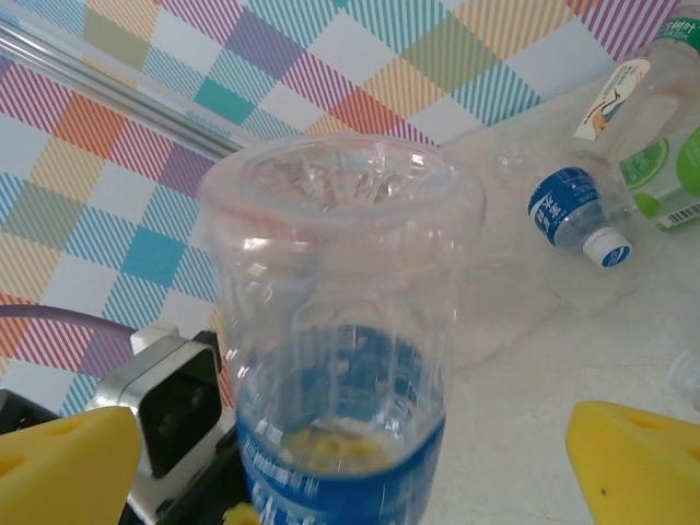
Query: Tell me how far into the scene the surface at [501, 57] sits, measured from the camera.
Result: around 0.490 meters
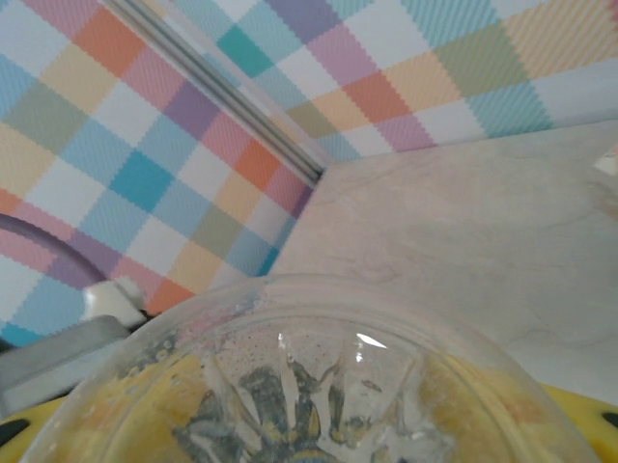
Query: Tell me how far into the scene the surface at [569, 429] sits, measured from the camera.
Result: around 0.058 meters
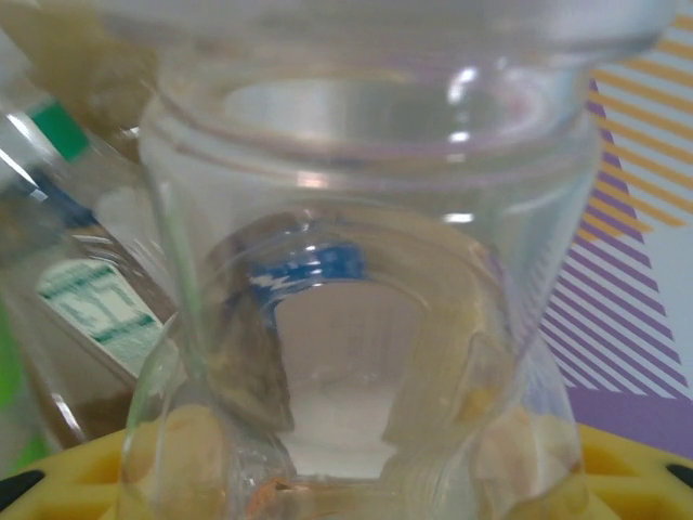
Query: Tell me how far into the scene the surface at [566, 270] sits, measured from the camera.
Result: around 0.235 meters
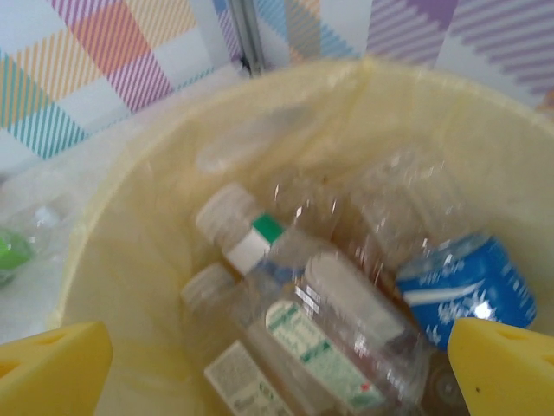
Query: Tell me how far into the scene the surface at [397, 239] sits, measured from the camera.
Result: around 0.231 meters
